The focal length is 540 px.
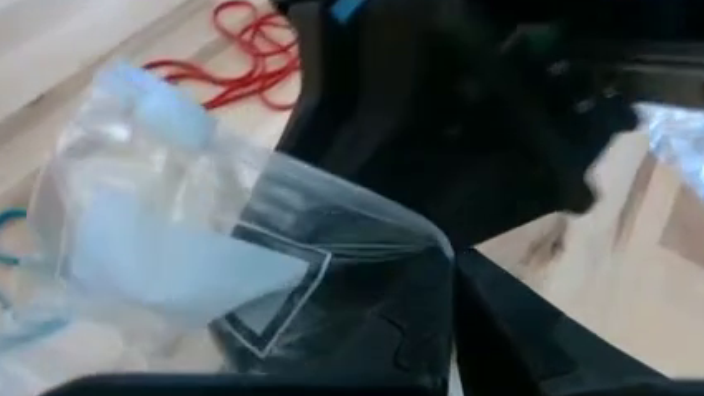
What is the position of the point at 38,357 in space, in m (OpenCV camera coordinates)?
(-0.135, 0.069, 0.242)

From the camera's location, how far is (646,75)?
0.275ft

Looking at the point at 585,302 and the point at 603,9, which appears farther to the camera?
the point at 585,302

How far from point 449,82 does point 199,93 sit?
0.27 metres

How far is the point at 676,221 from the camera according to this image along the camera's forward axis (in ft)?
0.97

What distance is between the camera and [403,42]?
101mm

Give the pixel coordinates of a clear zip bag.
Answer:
[186, 255]

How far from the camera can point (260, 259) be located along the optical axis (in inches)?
4.68

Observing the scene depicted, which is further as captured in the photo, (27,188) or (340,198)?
(27,188)

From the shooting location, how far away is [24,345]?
0.24 meters

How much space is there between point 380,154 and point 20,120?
0.940 feet

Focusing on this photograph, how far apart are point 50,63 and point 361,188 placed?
31.3 centimetres

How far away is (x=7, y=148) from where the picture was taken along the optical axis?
0.31 m

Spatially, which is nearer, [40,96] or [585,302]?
[585,302]

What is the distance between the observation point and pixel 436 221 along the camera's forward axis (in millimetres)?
119

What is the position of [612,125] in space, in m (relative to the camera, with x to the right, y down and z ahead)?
(0.055, -0.015, 0.108)

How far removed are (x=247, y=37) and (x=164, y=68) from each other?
59 millimetres

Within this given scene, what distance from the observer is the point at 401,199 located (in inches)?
4.66
